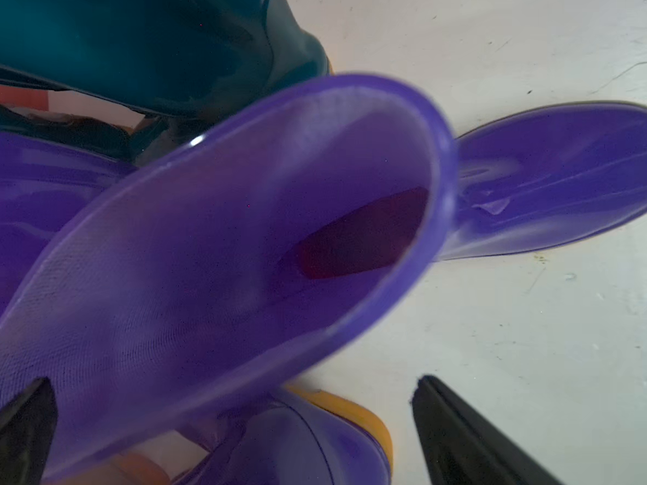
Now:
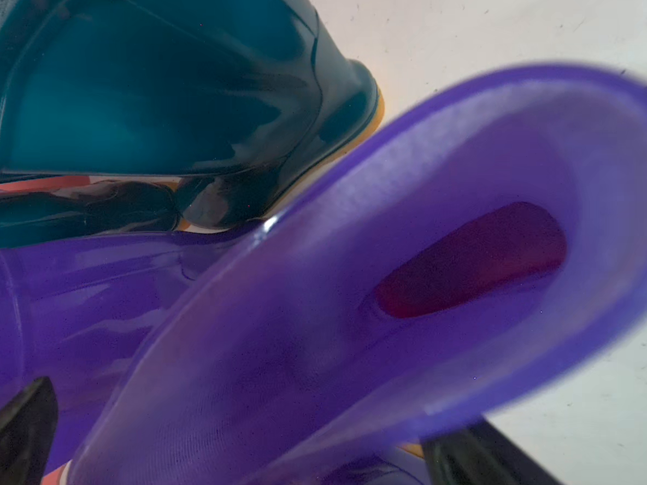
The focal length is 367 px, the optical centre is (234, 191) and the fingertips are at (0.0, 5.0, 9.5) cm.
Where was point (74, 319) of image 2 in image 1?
[0, 207]
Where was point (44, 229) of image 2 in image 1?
out of view
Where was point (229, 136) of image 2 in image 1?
[183, 78]
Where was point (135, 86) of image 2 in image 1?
out of view
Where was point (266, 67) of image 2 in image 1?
[221, 13]
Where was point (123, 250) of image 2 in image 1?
[66, 159]
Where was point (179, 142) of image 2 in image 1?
[133, 70]
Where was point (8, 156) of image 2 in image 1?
out of view
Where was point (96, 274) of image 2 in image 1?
[33, 172]
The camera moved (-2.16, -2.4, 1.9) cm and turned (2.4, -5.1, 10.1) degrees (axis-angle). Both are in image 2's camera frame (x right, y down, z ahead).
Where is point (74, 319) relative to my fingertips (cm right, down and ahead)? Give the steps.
Match in image 1: (0, 207)
Lens distortion: small, but non-square pixels can throw off triangulation
Estimated depth ≈ 17.6 cm
Right of the camera ≈ -7.7 cm
Down from the camera ≈ 5.8 cm
Offset = (right, down, depth) − fingertips = (-7.7, 5.8, 17.6) − (0.0, 5.0, 9.5) = (-7.7, 0.8, 8.1) cm
Between the fingers? no
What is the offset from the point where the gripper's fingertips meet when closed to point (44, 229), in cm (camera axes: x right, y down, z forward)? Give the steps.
Match in image 1: out of view, so can't triangulate
Estimated depth ≈ 29.5 cm
Right of the camera ≈ -15.3 cm
Down from the camera ≈ 2.9 cm
Offset = (right, down, depth) − fingertips = (-15.3, 2.9, 29.5) − (0.0, 5.0, 9.5) = (-15.3, -2.1, 20.0) cm
Between the fingers? no
